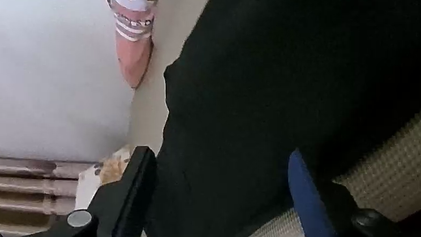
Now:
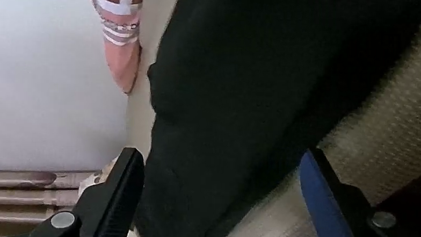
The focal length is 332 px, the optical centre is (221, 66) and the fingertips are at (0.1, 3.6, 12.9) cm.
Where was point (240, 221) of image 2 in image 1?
[259, 228]
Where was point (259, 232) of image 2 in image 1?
out of view
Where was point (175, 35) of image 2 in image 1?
[200, 40]
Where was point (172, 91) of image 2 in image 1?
[190, 95]
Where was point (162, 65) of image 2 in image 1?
[183, 69]
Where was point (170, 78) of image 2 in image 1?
[190, 82]
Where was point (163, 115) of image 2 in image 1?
[176, 116]
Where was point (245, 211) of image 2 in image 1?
[265, 219]
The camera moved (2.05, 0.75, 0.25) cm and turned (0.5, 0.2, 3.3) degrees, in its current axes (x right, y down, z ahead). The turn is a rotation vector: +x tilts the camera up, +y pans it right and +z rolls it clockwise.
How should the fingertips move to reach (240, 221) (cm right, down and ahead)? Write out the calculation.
In image 1: (259, 228)
Lens distortion: too large to triangulate
Depth ≈ 21.0 cm
Right of the camera ≈ 1.3 cm
Down from the camera ≈ 10.6 cm
Offset = (right, down, depth) - fingertips = (1.3, 10.6, 21.0) - (0.1, 3.6, 12.9) = (1.2, 7.0, 8.1) cm
Would closing now pinch that exact spot? no
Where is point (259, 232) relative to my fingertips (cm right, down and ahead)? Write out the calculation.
In image 1: out of view, so can't triangulate
Depth ≈ 18.7 cm
Right of the camera ≈ 2.3 cm
Down from the camera ≈ 10.3 cm
Offset = (right, down, depth) - fingertips = (2.3, 10.3, 18.7) - (0.1, 3.6, 12.9) = (2.2, 6.7, 5.8) cm
Would closing now pinch that exact spot? no
